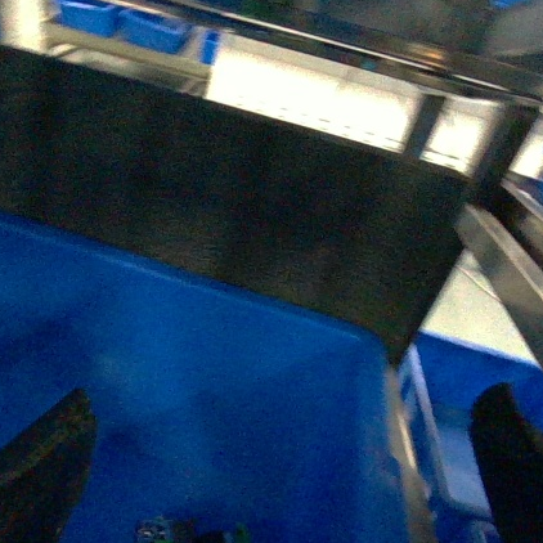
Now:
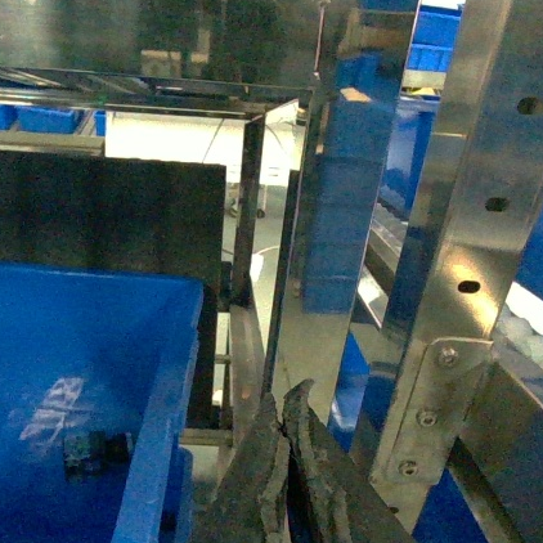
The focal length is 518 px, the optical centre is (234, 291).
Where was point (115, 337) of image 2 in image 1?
[231, 383]
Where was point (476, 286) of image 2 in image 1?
out of view
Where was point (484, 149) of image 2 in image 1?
out of view
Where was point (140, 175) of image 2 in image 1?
[335, 161]
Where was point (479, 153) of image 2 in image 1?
out of view
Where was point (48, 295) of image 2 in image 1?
[151, 305]
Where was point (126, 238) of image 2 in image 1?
[285, 250]
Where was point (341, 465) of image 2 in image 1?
on the gripper
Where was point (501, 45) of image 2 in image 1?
out of view
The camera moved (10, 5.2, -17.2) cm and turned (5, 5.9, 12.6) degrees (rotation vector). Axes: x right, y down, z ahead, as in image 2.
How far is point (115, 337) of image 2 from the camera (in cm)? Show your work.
Match in image 1: (231, 383)
Lens distortion: small
Without the rotation = (231, 383) rotated by (-5, -5.9, -12.6) degrees = (203, 435)
Disparity in y = 435 − 337 = 98 px
Pixels from centre = 435 − 291 = 144 px
Depth = (focal length × move down − pixels from centre × move ahead) / disparity = (518 × 5.2 − 144 × (-17.2)) / 98 = (2693.6 − (-2476.8)) / 98 = 5170.4 / 98 = 52.8 cm
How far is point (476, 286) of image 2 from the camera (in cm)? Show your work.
Match in image 1: out of view, so can't triangulate
Depth by eye ≈ 29.3 cm
